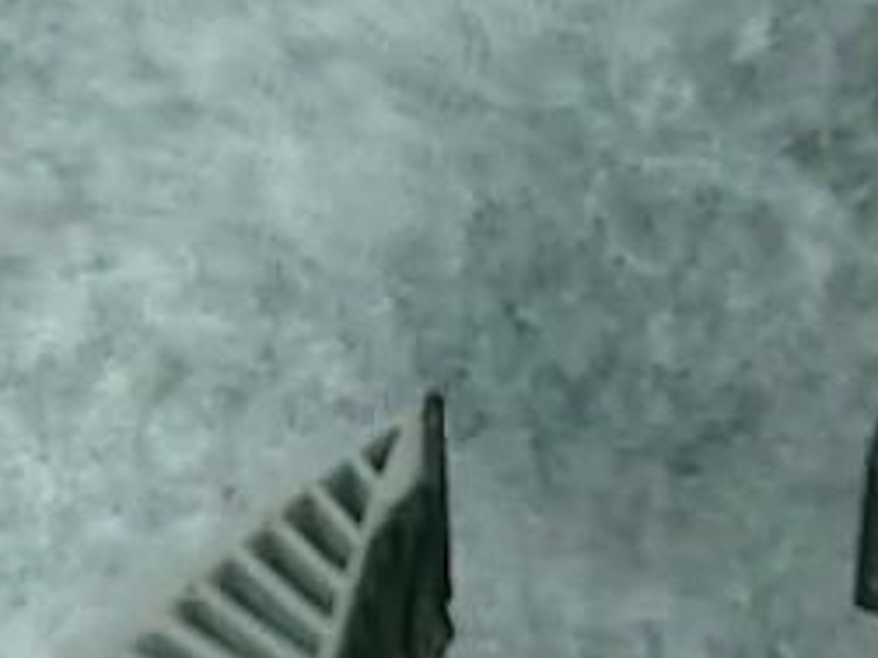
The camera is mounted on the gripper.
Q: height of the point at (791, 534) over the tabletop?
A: 0.0cm.
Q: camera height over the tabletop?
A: 12.9cm.
